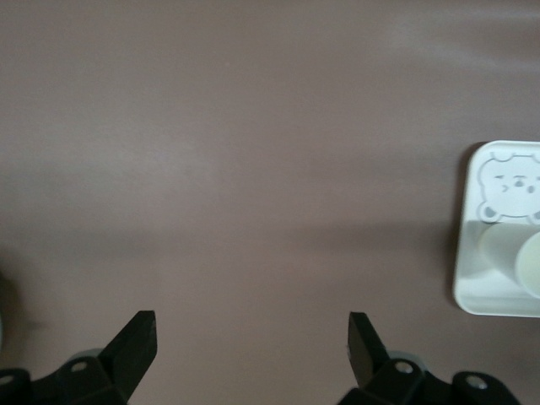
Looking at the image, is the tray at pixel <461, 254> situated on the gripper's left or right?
right
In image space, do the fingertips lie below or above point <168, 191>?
below
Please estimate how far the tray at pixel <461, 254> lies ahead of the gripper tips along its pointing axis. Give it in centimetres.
roughly 25.1 centimetres
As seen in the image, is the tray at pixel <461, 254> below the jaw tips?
no
